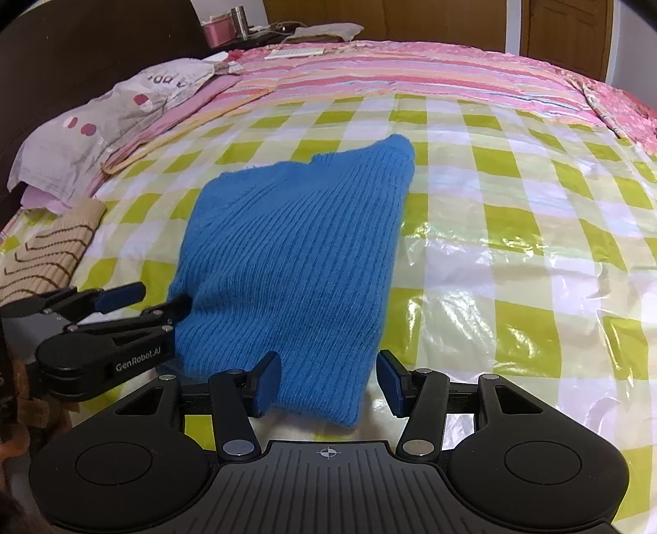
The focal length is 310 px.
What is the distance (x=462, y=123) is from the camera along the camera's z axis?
364 mm

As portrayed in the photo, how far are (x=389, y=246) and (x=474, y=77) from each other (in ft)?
2.06

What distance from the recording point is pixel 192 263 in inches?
8.40

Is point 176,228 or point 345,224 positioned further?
point 176,228

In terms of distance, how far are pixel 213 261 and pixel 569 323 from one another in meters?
0.27

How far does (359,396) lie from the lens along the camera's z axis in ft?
0.55

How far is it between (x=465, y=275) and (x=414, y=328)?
6.2 cm

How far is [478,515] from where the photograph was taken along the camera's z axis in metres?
0.04

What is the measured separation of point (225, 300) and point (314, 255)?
66 millimetres

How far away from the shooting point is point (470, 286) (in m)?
0.21

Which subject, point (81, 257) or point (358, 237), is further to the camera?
point (81, 257)

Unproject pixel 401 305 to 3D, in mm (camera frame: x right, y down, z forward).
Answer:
(51, 15, 215)

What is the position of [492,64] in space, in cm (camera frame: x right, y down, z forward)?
(46.1, -62.1, 61.1)

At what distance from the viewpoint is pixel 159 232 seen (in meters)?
0.31

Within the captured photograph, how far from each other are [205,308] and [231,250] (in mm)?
44

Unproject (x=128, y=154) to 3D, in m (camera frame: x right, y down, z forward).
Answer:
(-0.419, -0.269, 0.495)

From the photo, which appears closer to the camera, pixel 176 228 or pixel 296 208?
pixel 296 208

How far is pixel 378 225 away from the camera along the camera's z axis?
0.20 meters

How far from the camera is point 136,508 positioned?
0.03 m

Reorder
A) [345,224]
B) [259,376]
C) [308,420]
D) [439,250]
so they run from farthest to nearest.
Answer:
[439,250]
[345,224]
[308,420]
[259,376]

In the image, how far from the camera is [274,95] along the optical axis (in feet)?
1.92

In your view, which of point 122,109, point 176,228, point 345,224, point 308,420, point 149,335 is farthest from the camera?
point 122,109

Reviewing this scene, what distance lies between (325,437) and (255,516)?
0.14m
